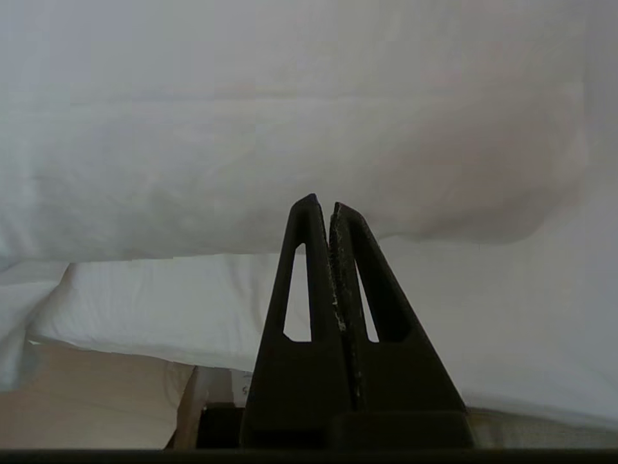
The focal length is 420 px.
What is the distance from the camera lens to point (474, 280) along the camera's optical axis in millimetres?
248

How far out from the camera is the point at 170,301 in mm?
379

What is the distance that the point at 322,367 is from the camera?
0.08 meters

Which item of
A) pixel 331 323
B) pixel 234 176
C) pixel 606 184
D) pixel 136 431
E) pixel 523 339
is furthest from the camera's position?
pixel 136 431

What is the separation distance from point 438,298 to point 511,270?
4.6 centimetres

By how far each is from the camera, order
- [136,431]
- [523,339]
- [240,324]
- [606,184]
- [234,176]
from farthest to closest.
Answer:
[136,431]
[240,324]
[523,339]
[606,184]
[234,176]

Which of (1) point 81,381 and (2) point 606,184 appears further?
(1) point 81,381

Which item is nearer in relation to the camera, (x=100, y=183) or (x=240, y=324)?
(x=100, y=183)

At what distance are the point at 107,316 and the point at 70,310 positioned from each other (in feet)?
0.24

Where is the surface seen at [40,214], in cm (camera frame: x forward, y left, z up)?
(19.4, 12.9, 0.8)

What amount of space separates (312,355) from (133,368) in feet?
2.48

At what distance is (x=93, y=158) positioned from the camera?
16.6cm

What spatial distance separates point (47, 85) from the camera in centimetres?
16.0

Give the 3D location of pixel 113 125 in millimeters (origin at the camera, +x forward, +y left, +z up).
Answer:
(156, 75, 41)

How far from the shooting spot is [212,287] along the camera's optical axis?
35.8 cm

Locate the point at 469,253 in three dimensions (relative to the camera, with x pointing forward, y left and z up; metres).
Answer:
(0.249, -0.095, -0.013)

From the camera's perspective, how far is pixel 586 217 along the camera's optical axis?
21.7cm

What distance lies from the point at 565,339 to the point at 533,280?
36mm

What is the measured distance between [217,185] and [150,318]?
0.902 ft

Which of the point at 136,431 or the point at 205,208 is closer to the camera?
the point at 205,208

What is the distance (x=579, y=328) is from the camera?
226mm

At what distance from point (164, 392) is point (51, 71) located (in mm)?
656

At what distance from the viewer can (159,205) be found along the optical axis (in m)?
0.18
